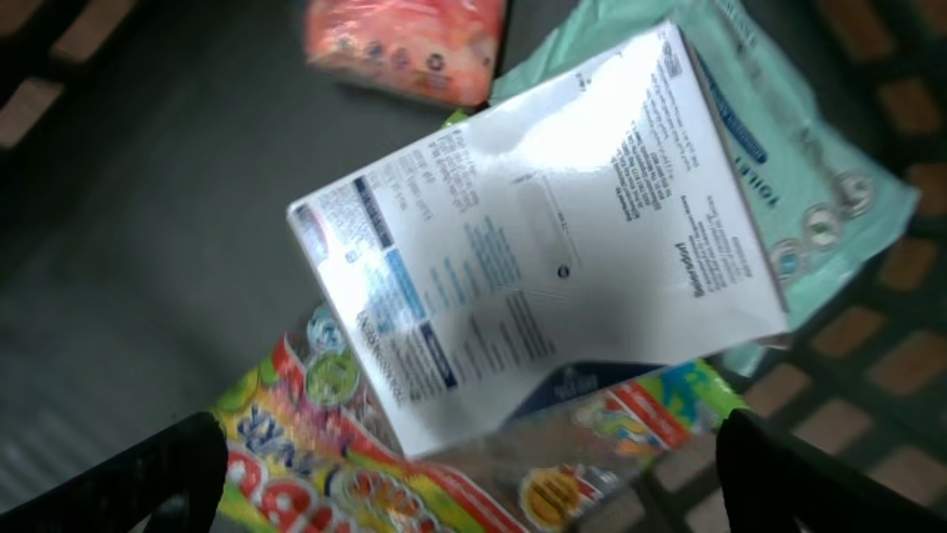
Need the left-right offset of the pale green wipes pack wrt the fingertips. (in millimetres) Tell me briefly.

That's 115 mm right.

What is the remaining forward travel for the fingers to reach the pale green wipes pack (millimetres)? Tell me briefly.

Roughly 74 mm ahead of the tips.

